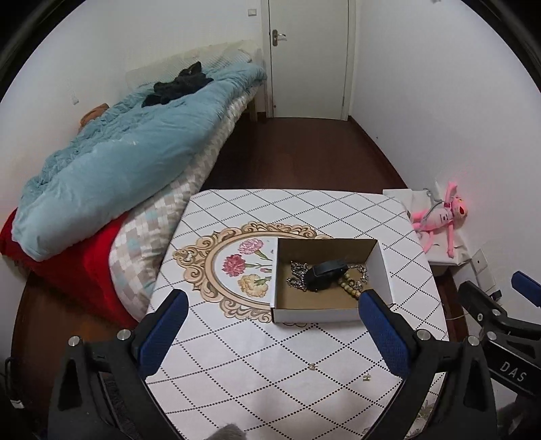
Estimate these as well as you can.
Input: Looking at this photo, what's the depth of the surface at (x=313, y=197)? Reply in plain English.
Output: Somewhere near 19.8 in.
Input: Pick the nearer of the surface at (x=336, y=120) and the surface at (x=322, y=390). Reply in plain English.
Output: The closer one is the surface at (x=322, y=390).
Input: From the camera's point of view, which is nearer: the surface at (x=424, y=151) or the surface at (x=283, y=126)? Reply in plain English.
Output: The nearer one is the surface at (x=424, y=151).
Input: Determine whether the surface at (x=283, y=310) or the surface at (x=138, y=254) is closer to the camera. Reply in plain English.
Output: Looks like the surface at (x=283, y=310).
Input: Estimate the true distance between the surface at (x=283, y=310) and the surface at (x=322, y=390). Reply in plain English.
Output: Approximately 5.7 in.
